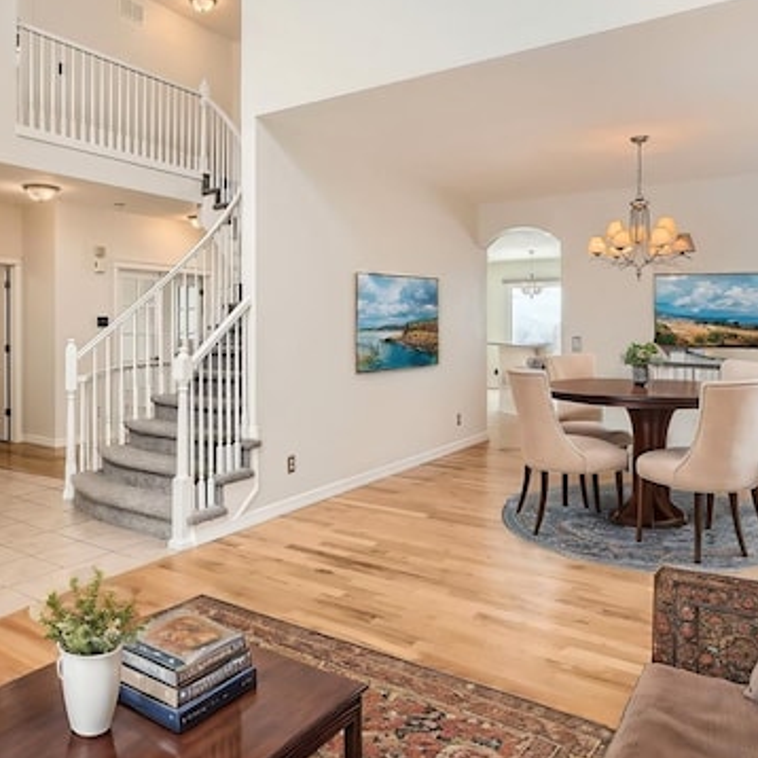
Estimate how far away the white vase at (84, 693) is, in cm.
158.6
